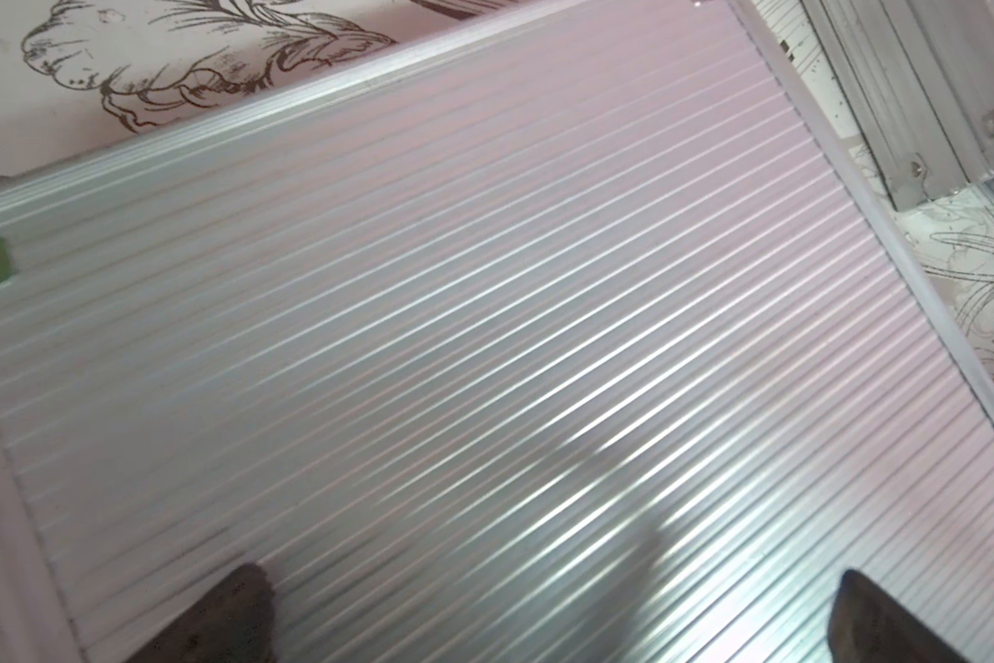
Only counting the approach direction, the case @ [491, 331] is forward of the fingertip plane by 0.041 meters.
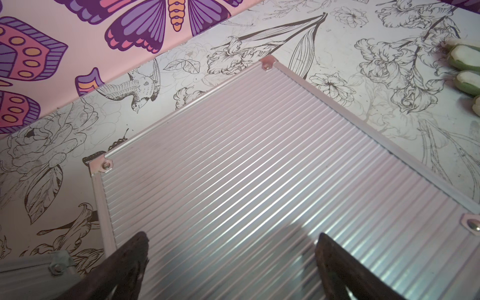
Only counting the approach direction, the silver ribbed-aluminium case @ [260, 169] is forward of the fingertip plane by 0.044 meters.
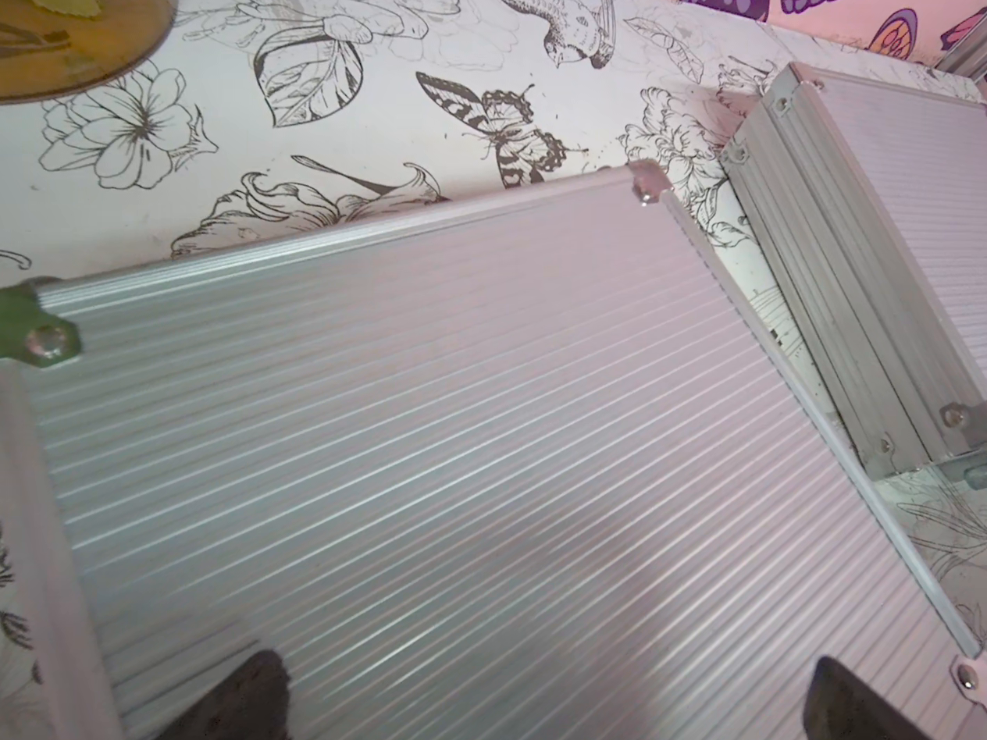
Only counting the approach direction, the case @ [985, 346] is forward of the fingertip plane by 0.157 meters.
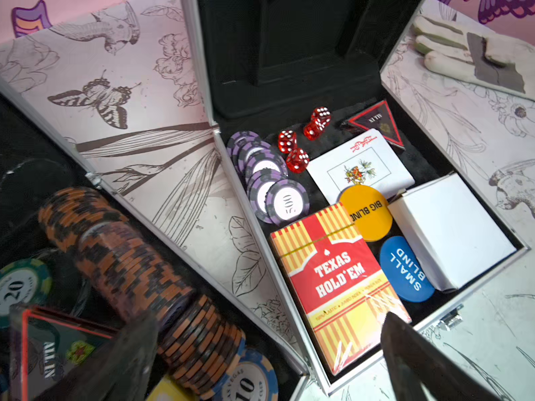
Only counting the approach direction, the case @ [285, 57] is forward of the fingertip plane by 0.179 meters.
